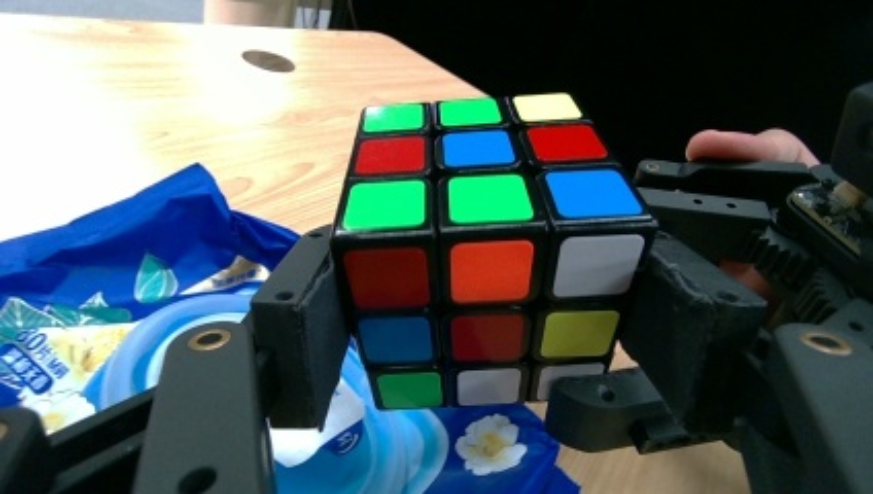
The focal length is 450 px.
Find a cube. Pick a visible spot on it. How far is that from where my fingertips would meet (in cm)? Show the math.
Where the fingertips would meet: at (476, 272), depth ≈ 11.2 cm
Cube: at (484, 252), depth ≈ 7.8 cm
Ahead = object depth - fingertip depth = 7.8 - 11.2 = -3.4 cm
Right of the fingertips ≈ -0.2 cm
Down from the fingertips ≈ -0.6 cm
Total distance = √(ahead² + right² + down²) = √((-3.4)² + (-0.2)² + (-0.6)²) = 3.5 cm
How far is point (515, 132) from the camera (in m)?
0.099
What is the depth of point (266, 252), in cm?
19.4
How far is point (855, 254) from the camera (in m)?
0.123
